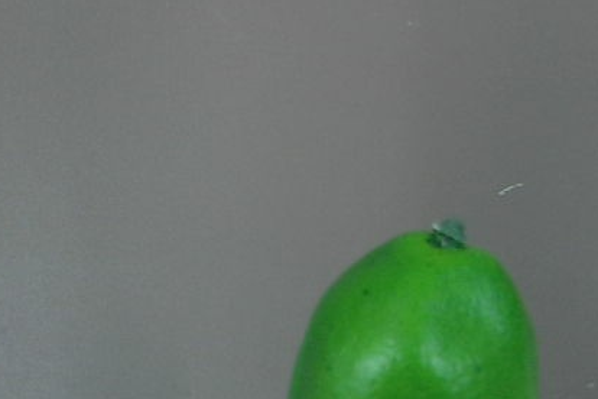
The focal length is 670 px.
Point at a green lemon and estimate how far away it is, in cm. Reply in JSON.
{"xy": [416, 362], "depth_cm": 13.8}
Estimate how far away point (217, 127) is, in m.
0.36
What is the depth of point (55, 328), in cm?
38.4
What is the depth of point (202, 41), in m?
0.35
